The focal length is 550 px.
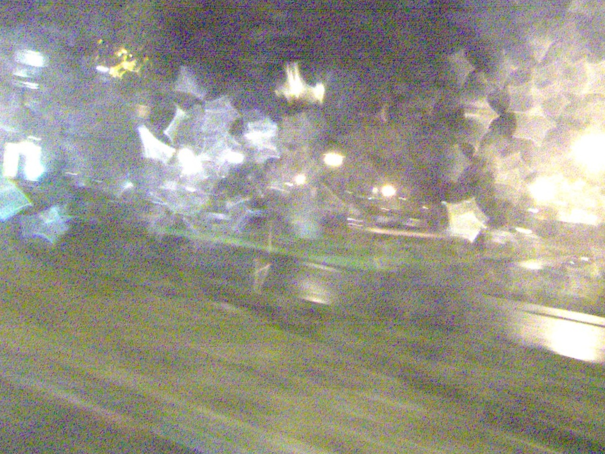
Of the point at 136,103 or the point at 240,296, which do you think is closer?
the point at 136,103

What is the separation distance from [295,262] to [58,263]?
4840 mm

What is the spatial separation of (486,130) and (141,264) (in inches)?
712

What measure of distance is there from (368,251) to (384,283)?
5386 millimetres

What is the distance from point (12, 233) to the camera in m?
12.2

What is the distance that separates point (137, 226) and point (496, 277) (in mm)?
9762

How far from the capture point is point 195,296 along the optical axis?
7.54 m

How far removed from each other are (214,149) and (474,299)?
1758 cm

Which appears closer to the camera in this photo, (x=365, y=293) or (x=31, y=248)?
(x=365, y=293)

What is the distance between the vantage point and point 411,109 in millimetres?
25287

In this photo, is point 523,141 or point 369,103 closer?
point 369,103

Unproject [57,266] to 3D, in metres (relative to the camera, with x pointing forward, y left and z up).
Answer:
(8.75, 3.78, -0.58)

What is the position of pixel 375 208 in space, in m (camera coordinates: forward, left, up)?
(22.67, -3.02, 0.72)

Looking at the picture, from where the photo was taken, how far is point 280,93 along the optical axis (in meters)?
21.0

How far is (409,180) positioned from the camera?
27.0 meters

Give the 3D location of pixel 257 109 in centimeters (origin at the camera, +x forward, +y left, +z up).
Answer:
(2137, 174, 437)

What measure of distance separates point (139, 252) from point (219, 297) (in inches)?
162

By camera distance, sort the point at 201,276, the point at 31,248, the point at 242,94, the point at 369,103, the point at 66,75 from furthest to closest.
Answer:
the point at 66,75 > the point at 242,94 > the point at 369,103 > the point at 31,248 > the point at 201,276

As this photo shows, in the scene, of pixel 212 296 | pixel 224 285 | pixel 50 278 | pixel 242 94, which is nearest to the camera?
pixel 50 278

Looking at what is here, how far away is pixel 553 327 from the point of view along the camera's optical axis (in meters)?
8.37

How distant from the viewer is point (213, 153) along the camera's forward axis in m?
25.6

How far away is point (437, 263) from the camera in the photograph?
50.5 ft

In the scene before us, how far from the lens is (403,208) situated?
26.4 m
